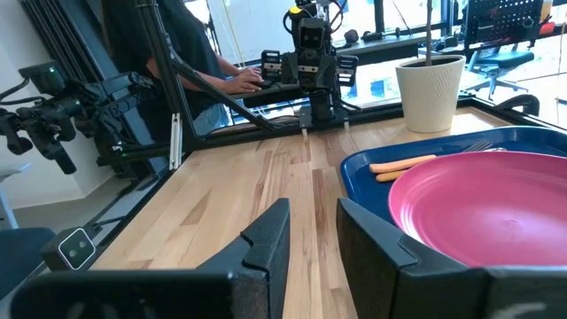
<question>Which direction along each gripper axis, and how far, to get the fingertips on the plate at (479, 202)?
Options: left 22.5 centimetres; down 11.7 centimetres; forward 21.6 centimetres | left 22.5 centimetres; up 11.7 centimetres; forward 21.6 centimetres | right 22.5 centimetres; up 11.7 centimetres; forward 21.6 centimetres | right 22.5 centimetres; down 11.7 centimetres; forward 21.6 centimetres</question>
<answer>right 22.5 centimetres; down 11.7 centimetres; forward 21.6 centimetres</answer>
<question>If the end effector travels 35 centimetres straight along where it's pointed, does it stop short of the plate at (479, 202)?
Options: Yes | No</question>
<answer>No</answer>
